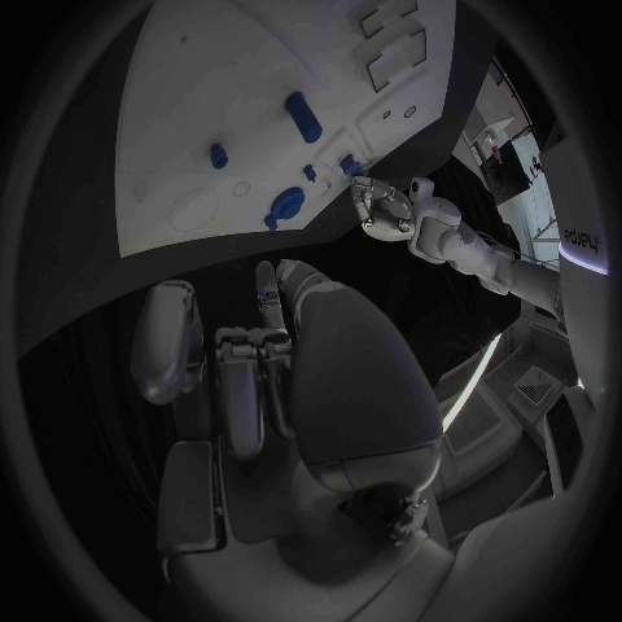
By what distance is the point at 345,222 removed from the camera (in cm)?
56.8

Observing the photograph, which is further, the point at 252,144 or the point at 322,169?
the point at 322,169

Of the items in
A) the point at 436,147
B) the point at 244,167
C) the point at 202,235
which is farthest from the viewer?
the point at 436,147

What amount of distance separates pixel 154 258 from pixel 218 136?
0.17 m

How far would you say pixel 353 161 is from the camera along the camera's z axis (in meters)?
0.23

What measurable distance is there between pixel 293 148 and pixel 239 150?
76 mm

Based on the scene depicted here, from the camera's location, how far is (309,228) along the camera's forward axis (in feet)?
1.52

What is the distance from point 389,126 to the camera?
0.19 m

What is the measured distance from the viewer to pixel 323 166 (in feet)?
0.77

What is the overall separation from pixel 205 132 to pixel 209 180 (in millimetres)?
62

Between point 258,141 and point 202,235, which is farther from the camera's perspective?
point 202,235

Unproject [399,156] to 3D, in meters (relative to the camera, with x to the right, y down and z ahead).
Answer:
(0.214, -0.284, 0.308)

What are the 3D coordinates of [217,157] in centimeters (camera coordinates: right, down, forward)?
(-6.9, -9.5, 10.5)

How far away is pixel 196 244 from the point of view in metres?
0.23

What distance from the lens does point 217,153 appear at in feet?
0.34

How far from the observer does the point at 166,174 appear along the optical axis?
0.344ft

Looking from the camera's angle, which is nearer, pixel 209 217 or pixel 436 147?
pixel 209 217

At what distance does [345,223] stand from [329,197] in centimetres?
25.8

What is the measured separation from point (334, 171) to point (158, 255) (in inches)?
11.49

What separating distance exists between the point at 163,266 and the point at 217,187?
14.5cm

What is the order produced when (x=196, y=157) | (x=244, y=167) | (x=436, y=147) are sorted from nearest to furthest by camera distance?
1. (x=196, y=157)
2. (x=244, y=167)
3. (x=436, y=147)

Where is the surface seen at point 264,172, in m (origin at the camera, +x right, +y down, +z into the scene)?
(-0.047, -0.125, 0.172)

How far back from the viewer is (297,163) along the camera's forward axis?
20.2 centimetres
